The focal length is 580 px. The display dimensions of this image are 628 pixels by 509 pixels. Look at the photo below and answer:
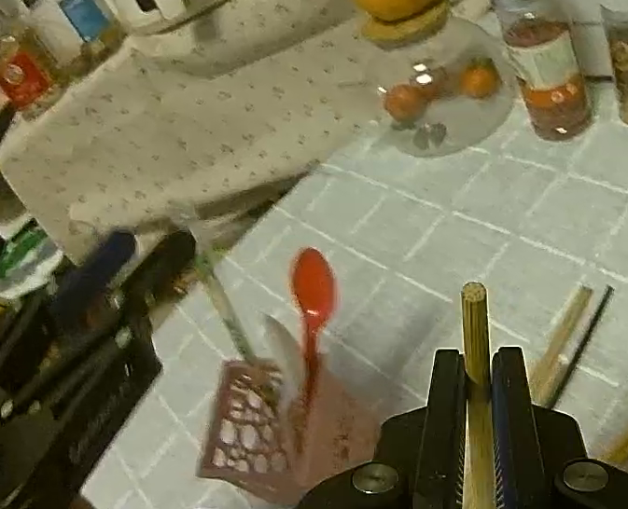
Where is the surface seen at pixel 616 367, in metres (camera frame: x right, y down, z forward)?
(0.183, 0.074, 0.316)

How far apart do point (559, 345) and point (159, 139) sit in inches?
24.47

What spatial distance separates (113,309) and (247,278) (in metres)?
0.342

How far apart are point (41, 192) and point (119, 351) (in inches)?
29.39

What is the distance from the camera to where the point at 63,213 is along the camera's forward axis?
33.35 inches

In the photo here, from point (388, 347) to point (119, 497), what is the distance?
0.284 metres

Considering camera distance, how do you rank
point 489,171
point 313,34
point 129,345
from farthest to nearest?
point 313,34 → point 489,171 → point 129,345

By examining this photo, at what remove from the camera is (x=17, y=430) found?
169 mm

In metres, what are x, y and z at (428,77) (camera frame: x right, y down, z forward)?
(0.096, -0.154, 0.478)

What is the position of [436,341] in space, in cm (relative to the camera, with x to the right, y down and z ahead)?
(8.5, 6.2, 39.8)

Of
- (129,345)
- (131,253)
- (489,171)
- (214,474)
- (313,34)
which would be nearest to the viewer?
(129,345)

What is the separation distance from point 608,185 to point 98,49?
0.673m

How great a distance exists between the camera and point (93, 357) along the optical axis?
18.8cm

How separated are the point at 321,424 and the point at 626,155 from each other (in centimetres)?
31.9

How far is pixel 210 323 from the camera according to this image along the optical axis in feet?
1.755

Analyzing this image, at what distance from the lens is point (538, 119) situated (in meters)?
0.451

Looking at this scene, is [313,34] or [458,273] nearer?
[458,273]

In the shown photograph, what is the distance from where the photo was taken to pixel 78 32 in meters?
0.714

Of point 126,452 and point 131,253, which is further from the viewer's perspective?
point 126,452

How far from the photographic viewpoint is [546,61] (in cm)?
39.7

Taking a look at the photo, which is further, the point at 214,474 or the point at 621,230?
the point at 621,230

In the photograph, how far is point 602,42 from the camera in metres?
0.414

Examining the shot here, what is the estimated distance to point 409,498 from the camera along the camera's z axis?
7.7 centimetres
